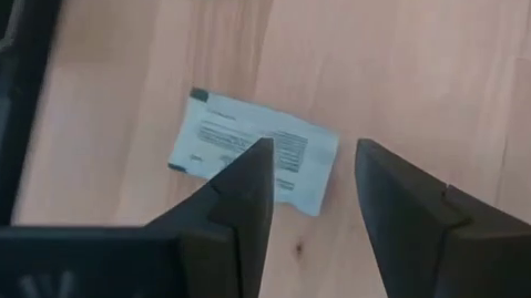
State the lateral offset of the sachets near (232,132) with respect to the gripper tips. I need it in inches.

left: 1.1

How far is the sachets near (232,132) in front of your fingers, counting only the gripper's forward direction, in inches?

1.2

